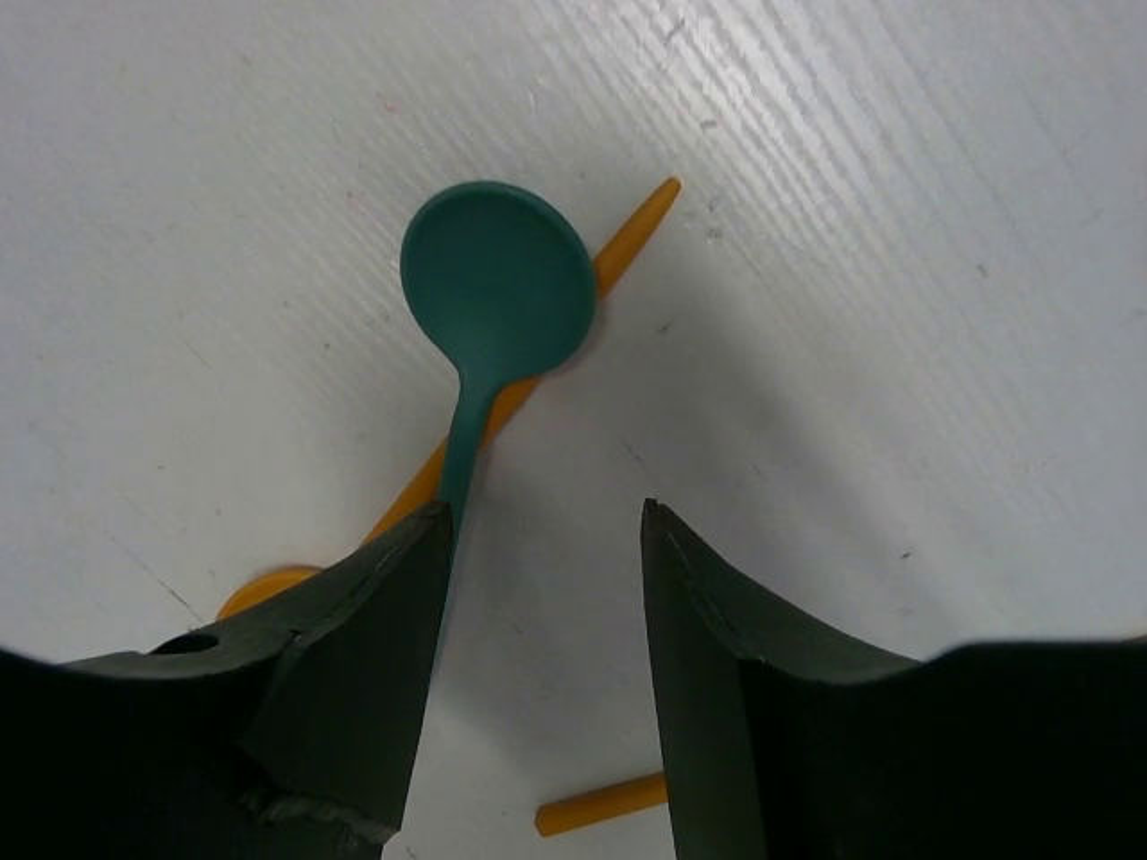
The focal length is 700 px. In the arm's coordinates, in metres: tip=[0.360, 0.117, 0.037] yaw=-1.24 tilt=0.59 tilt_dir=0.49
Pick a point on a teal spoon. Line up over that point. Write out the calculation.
Teal spoon: pixel (495, 267)
Spot straight below the gripper: (560, 473)
Offset right in the picture ≈ -0.012 m
Offset up in the picture ≈ 0.051 m
Picture right, in the arm's axes = (cos(yaw), sin(yaw)) = (cos(-1.24), sin(-1.24)) = (0.325, -0.946)
Picture up, in the arm's axes = (-sin(yaw), cos(yaw)) = (0.946, 0.325)
Move = offset right × picture right + offset up × picture up = -0.012 × (0.325, -0.946) + 0.051 × (0.946, 0.325) = (0.044, 0.028) m
New position = tip + move = (0.360, 0.117) + (0.044, 0.028) = (0.404, 0.145) m
Distance to move = √(0.044² + 0.028²) = 0.052 m
Lined up before moving (within 0.02 m)? 0.052 ≥ 0.02, so no
